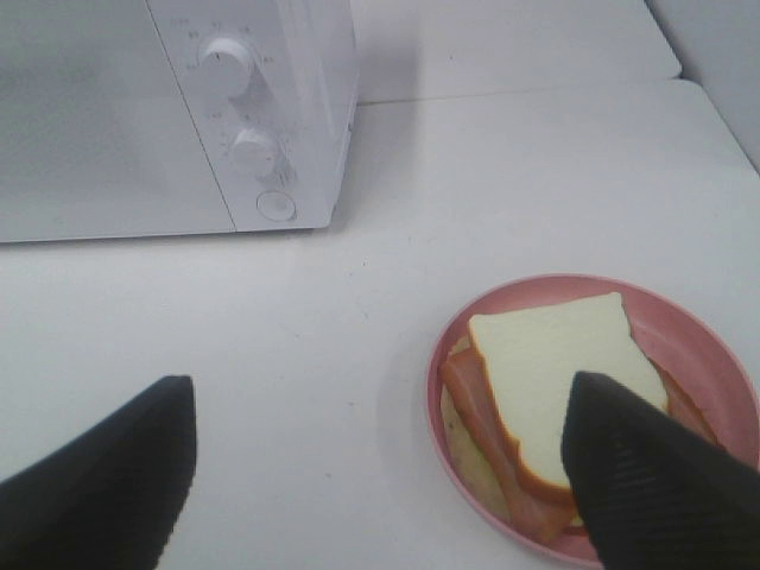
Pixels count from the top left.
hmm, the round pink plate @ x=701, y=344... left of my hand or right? Right.
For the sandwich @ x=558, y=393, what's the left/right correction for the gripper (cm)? Right: 11.8cm.
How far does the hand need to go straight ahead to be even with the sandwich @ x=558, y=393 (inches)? 8.7in.
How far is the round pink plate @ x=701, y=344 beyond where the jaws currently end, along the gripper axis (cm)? 26.1cm.
